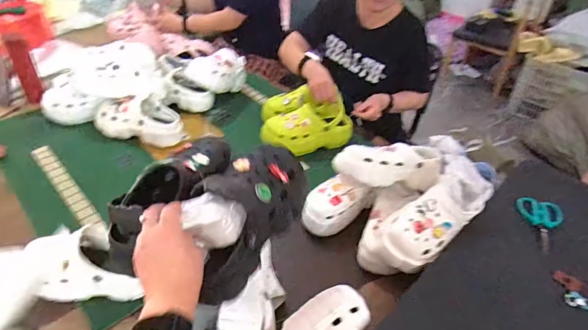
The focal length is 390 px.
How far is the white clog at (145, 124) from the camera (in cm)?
114.4
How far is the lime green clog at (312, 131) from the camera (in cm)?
112.9
